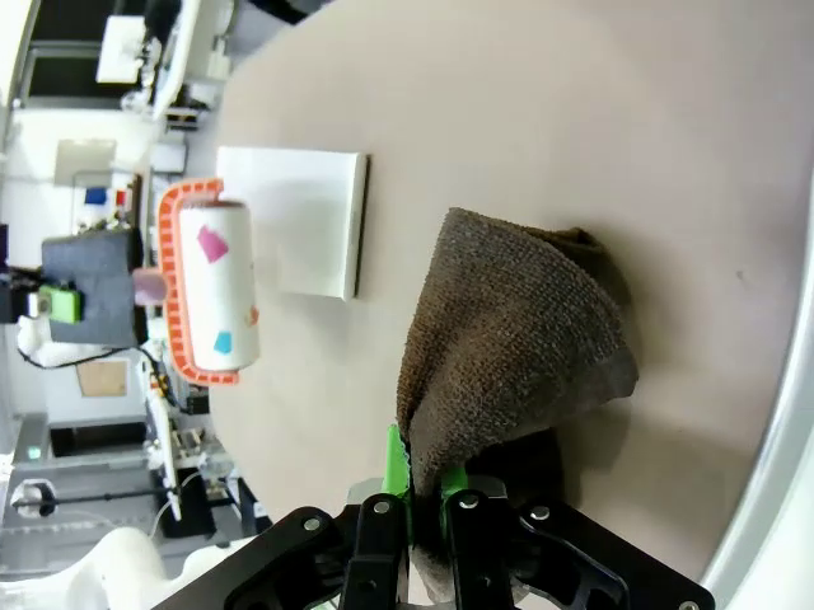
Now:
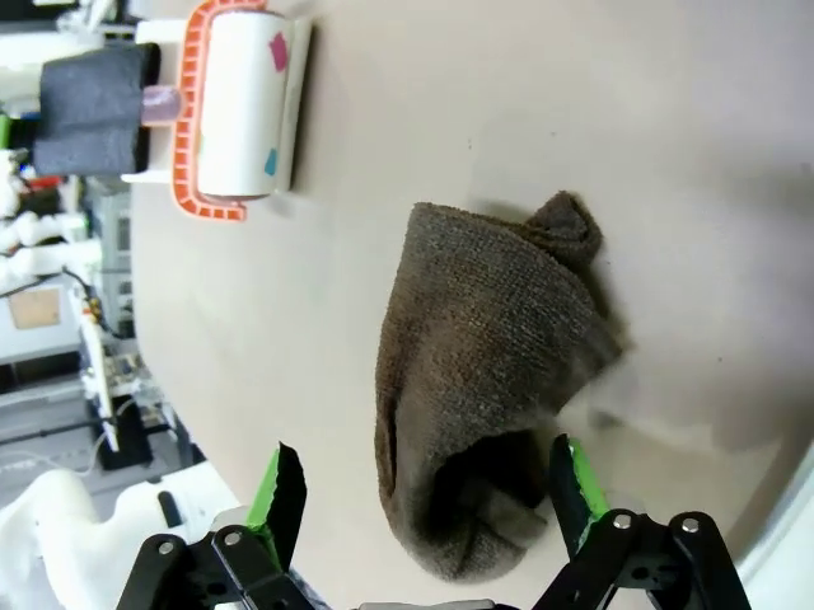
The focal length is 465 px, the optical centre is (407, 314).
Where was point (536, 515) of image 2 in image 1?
hidden
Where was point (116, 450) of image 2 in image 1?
[179, 519]
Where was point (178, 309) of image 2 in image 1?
[253, 391]
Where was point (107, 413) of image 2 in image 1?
[172, 483]
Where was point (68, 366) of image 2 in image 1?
[131, 436]
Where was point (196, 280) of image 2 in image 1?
[271, 366]
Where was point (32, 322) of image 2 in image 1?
[98, 391]
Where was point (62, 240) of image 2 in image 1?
hidden
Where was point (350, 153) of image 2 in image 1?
[402, 268]
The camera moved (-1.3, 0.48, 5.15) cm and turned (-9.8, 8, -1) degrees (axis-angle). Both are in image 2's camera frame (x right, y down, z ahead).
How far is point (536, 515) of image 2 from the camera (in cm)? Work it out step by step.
Same point in image 1: hidden, so can't triangulate
Estimated depth ~ 17.4 cm
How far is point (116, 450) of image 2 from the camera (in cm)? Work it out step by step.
Same point in image 1: (179, 519)
Lens distortion: too large to triangulate
Estimated depth ~ 188.4 cm
